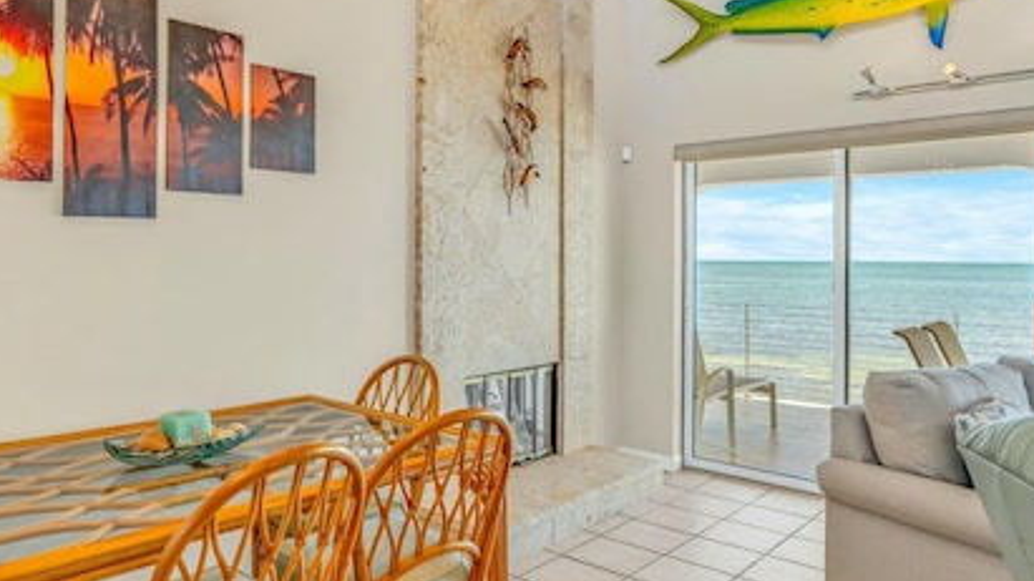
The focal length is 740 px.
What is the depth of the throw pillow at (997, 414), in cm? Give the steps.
Opposite edges: (954, 432), (1029, 405)
True size: about 24.6 cm
Size in pixels = sqrt((1029 - 954)^2 + (432 - 405)^2) = 80 px
Depth = focal length * true size / size in pixels = 740 * 24.6 / 80 = 227.6 cm
